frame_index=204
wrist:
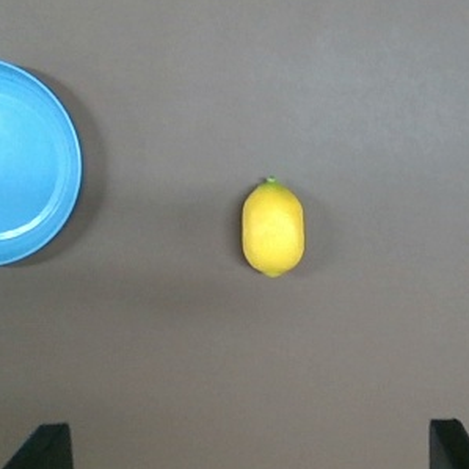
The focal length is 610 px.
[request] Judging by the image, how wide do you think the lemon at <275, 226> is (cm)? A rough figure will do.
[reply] approximately 6 cm
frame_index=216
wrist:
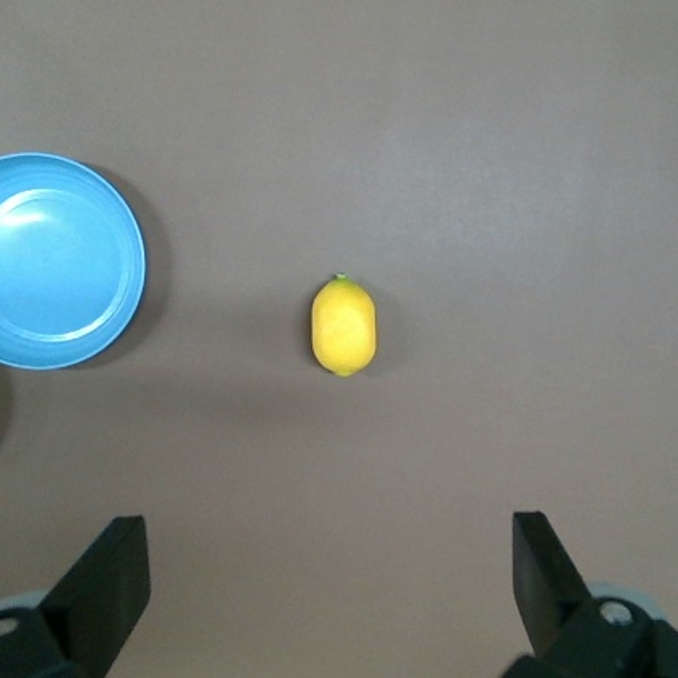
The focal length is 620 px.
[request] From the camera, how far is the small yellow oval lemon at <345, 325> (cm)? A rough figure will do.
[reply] approximately 54 cm
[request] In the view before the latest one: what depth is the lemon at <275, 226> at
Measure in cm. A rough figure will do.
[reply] approximately 54 cm
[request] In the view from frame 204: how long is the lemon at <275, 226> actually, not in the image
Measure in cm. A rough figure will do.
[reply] approximately 9 cm
